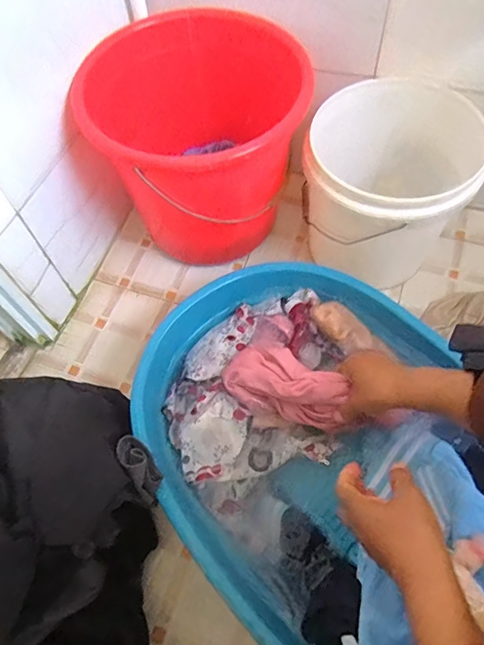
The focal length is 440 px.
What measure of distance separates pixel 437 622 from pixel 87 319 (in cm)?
69.3

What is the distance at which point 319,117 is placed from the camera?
74.7 centimetres

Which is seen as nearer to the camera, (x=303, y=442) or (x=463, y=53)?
(x=303, y=442)

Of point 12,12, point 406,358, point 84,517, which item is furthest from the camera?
point 12,12

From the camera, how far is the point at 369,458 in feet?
1.901

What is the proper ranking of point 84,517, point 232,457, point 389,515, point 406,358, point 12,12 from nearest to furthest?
point 389,515, point 84,517, point 232,457, point 406,358, point 12,12

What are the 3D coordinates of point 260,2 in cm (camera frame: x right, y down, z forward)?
(3.0, -50.8, 70.8)

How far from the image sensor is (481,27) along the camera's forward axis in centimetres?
61.7

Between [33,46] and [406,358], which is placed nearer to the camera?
[406,358]

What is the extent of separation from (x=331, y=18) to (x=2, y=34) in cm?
54.2

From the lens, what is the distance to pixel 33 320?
731 mm

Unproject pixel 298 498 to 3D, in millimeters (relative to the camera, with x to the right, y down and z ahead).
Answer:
(72, 225, 560)

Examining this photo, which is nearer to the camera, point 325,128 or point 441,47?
point 441,47

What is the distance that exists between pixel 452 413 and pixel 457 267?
0.488m

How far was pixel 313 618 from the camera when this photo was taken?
474 mm

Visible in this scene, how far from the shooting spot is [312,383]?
1.861 ft

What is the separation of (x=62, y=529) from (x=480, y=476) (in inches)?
18.66

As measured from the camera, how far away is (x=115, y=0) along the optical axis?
733mm

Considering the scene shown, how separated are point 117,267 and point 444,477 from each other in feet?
2.160

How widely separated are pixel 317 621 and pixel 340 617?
0.026 m

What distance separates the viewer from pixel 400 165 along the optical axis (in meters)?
0.740

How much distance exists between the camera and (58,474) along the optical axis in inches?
19.66

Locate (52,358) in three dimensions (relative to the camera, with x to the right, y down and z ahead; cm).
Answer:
(-33.4, 6.5, 77.5)
